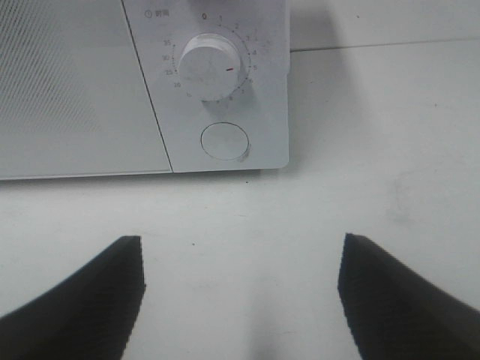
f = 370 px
Query: Is the microwave at (117, 86) less or more of a hazard to an arm working on the left side of the view than to one on the right?
Result: more
Query: Seen through the front of a slide of this image, which side holds the microwave at (117, 86), left or right?
Result: left
